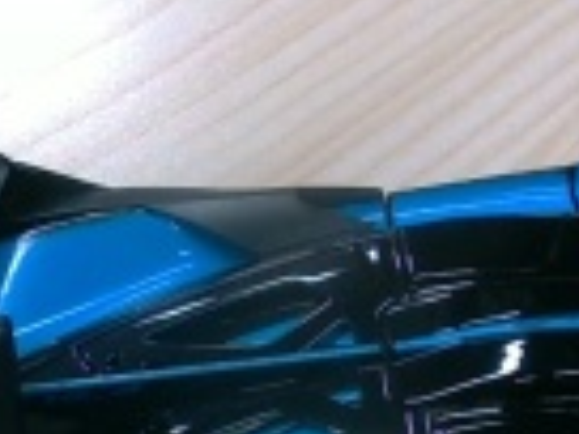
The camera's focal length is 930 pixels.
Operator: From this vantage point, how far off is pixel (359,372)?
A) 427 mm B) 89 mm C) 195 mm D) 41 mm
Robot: B) 89 mm
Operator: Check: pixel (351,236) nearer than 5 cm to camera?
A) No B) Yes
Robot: A) No
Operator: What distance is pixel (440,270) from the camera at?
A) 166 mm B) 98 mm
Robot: B) 98 mm
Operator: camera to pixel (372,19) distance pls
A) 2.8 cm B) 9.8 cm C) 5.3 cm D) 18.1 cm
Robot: D) 18.1 cm
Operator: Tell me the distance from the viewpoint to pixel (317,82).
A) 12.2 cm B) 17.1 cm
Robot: B) 17.1 cm
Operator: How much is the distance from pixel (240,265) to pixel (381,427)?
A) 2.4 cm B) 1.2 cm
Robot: A) 2.4 cm
